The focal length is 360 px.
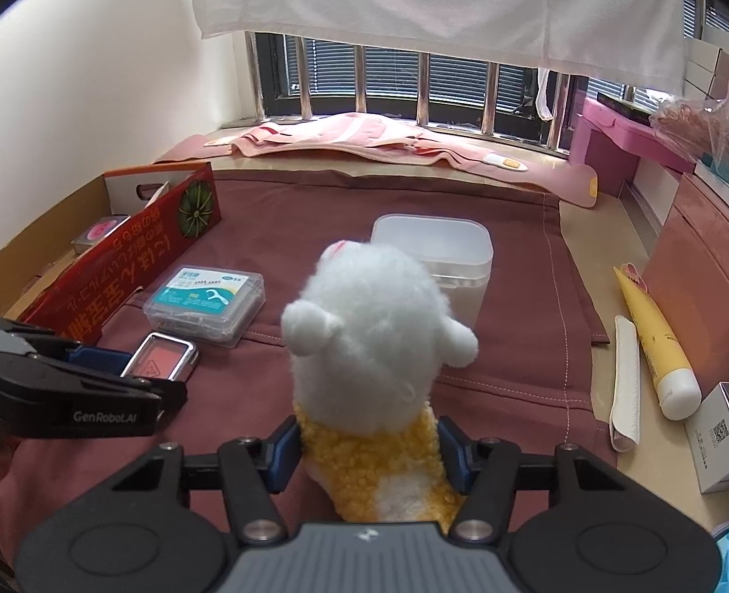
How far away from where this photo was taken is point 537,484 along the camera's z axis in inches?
3.19

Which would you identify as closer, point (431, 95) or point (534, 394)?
point (534, 394)

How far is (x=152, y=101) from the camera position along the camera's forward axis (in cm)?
61.8

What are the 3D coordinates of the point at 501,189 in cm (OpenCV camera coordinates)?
(15.2, -12.4, 37.8)

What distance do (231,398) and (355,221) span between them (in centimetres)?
22.1

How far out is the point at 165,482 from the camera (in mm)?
64

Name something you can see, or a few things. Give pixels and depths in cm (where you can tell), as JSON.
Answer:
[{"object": "plush toy", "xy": [374, 355], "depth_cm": 9.4}, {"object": "clear plastic tub", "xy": [438, 252]}]

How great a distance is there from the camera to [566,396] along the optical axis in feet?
0.653

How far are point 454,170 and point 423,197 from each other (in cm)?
14.1

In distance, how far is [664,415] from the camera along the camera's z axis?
0.178 metres

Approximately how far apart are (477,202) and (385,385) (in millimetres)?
335

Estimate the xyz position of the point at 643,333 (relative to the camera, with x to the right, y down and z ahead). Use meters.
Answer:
(0.218, 0.022, 0.222)

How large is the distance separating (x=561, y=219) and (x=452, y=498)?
39.2 cm

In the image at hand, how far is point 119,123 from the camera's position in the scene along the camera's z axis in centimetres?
55.8

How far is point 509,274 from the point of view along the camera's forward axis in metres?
0.297

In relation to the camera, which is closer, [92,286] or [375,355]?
[375,355]

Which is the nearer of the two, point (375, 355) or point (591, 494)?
point (591, 494)

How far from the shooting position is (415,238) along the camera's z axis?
0.193 meters
